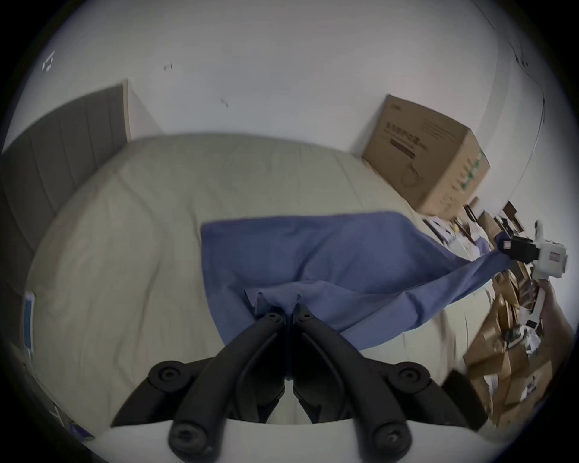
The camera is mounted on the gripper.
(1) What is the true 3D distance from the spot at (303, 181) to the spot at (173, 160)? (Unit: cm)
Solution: 46.8 centimetres
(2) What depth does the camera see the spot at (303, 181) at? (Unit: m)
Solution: 0.542 metres
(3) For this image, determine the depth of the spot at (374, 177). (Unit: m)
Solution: 0.793 metres
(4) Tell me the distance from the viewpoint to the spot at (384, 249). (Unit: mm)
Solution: 385 millimetres
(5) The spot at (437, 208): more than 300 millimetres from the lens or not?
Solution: Yes
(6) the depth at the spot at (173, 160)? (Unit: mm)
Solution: 479 millimetres
